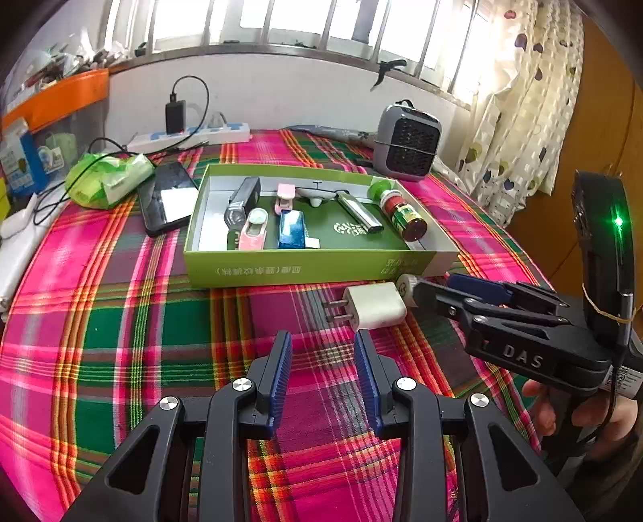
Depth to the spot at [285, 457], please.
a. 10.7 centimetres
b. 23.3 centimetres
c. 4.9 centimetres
a
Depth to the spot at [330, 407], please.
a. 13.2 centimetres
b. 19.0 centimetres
a
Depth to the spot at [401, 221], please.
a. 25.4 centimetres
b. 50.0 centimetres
a
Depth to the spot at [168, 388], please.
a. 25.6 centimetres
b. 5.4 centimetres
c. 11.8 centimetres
c
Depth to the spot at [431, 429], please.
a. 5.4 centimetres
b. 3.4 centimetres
a
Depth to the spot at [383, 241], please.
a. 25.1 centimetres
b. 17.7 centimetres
a
